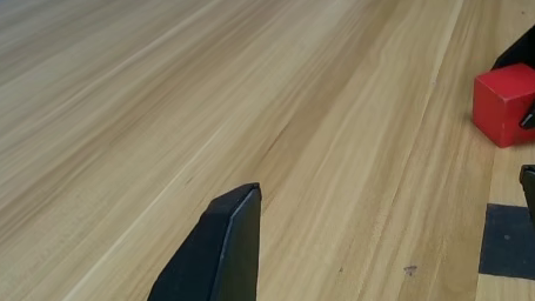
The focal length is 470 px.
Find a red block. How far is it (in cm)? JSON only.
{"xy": [506, 92], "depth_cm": 30.5}
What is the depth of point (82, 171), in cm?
36.7
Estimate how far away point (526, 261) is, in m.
0.243
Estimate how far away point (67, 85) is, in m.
0.504
